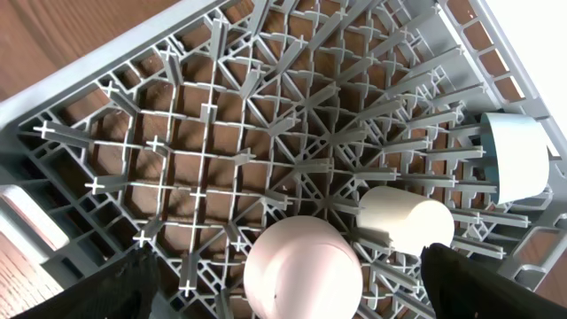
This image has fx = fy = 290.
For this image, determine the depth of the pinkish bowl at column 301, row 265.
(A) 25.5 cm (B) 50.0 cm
(A) 25.5 cm
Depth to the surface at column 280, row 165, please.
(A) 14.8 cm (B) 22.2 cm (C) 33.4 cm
(C) 33.4 cm
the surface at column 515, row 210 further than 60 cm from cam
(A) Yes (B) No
(B) No
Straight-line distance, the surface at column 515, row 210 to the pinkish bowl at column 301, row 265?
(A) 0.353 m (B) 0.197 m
(A) 0.353 m
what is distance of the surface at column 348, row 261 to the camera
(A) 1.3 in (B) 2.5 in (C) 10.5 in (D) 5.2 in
(C) 10.5 in
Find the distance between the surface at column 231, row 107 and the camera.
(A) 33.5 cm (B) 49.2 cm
(A) 33.5 cm
